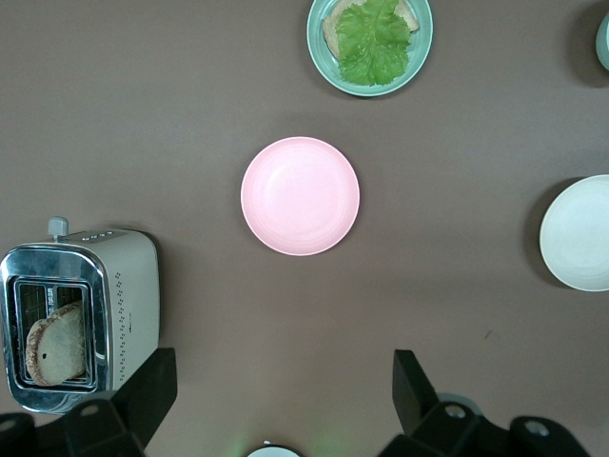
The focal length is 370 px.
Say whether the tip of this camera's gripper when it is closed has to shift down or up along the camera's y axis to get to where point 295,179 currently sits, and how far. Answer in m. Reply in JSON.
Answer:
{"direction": "up", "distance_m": 0.154}

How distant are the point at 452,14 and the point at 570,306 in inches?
21.24

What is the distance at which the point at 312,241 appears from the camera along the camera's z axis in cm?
64.5

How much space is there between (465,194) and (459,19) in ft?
0.931

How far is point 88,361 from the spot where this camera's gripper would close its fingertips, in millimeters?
477

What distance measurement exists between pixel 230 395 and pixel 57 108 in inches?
23.81

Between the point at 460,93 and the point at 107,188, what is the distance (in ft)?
2.067

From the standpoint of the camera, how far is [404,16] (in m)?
0.568

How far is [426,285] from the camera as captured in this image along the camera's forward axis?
656 mm

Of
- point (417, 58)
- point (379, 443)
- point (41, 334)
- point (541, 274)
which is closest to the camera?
point (41, 334)

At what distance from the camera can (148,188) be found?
2.134 feet

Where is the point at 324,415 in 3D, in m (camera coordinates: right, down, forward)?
(0.033, 0.349, 0.700)

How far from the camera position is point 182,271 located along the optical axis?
0.671m

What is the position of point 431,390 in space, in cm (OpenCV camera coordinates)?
(4.0, 5.1, 11.8)

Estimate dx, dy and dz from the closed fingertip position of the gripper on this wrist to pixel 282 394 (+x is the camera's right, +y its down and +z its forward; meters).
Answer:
(-0.038, 0.245, 0.533)

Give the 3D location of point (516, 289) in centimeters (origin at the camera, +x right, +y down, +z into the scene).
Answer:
(37.1, 10.2, 65.0)

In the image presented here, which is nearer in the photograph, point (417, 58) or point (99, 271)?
point (99, 271)

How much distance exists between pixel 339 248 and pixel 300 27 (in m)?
0.375

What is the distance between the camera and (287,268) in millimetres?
663

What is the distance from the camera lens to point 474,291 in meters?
0.654

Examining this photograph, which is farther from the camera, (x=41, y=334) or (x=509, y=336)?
(x=509, y=336)

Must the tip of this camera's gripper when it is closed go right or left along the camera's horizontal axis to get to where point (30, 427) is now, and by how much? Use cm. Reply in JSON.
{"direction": "left", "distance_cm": 6.6}

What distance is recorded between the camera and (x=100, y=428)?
0.096 m

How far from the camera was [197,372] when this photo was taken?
698 mm

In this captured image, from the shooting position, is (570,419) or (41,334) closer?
(41,334)

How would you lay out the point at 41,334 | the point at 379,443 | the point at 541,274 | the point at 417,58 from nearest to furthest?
the point at 41,334, the point at 417,58, the point at 541,274, the point at 379,443

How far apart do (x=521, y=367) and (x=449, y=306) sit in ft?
0.591
